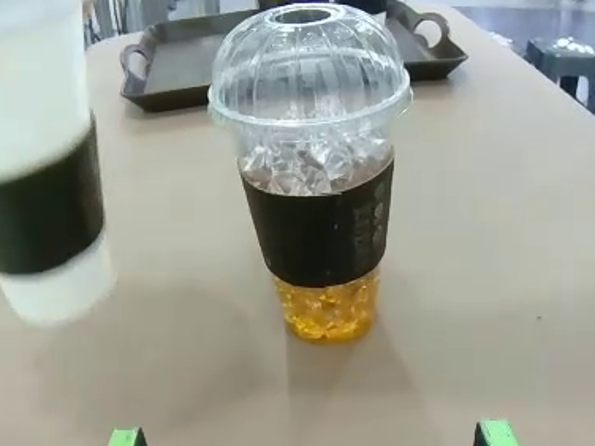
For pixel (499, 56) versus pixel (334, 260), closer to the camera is pixel (334, 260).
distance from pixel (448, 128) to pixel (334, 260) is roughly 30.4 centimetres
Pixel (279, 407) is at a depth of 28.8 centimetres.
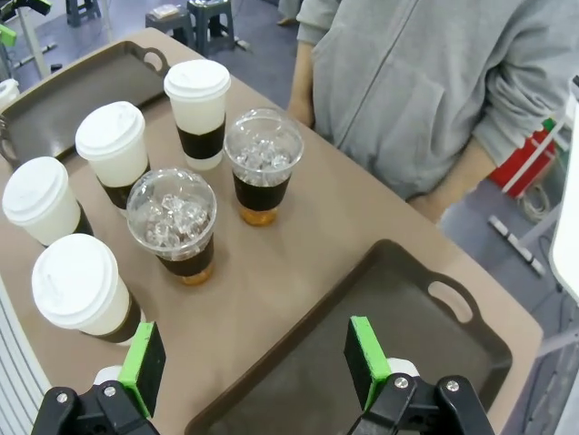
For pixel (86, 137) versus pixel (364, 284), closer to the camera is pixel (86, 137).
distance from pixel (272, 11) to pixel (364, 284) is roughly 316.3 centimetres
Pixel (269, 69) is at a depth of 218.8 centimetres.
